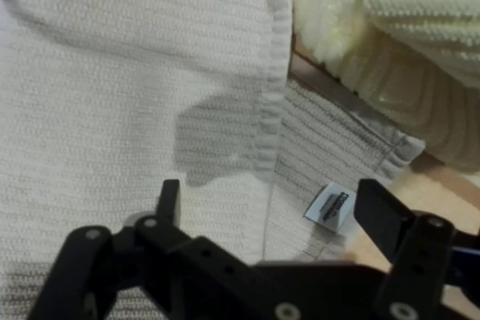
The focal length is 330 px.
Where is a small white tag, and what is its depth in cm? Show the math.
Location: (332, 206)
Edges: (320, 224), (344, 187)
Apparent size = √((344 − 320)² + (224 − 187)²) = 44 px
Actual size ≈ 2.5 cm
Depth = focal length × actual size / apparent size = 330 × 2.5 / 44 = 18.8 cm
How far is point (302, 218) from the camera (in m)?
0.19
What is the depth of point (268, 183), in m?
0.18
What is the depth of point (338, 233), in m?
0.19
